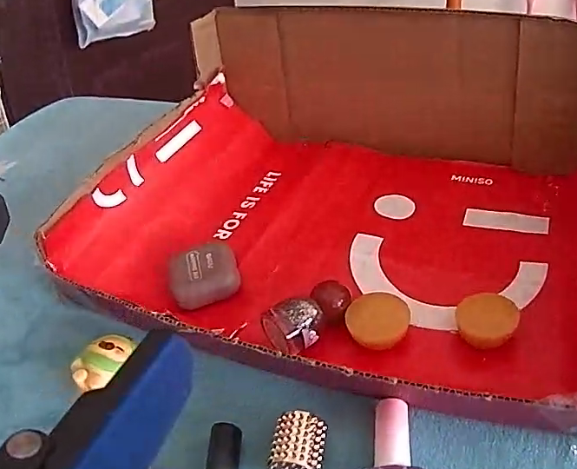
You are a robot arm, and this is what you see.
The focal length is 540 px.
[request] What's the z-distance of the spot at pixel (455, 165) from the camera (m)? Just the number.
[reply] 0.444
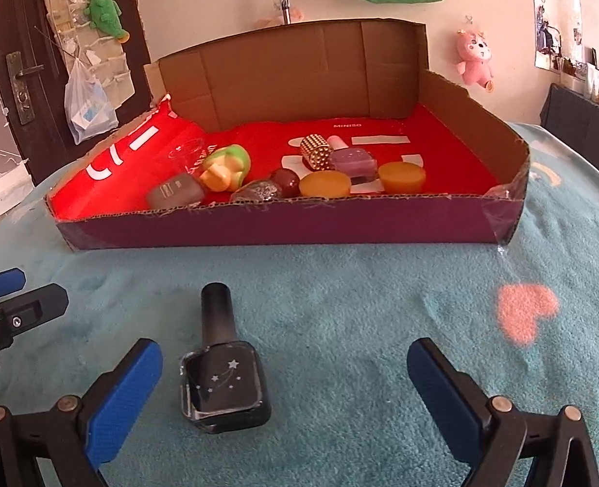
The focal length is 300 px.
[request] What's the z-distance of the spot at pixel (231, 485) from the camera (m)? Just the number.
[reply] 0.085
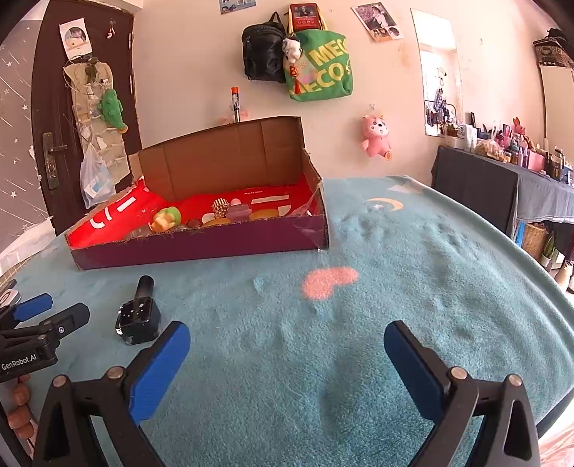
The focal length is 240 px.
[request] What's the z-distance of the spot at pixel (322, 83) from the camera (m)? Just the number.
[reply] 0.954
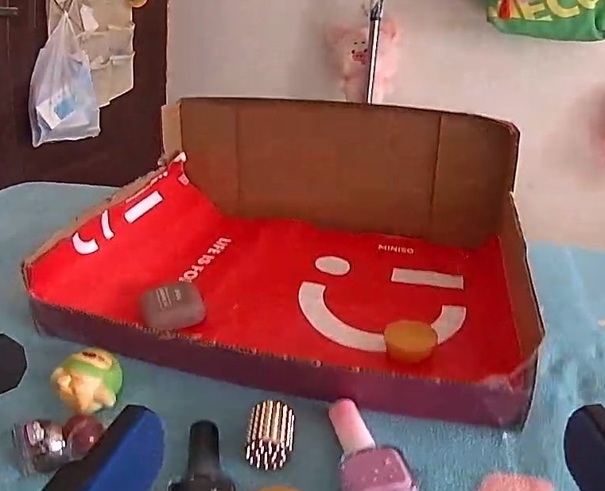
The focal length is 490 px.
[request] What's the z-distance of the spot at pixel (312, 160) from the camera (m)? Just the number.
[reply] 0.500
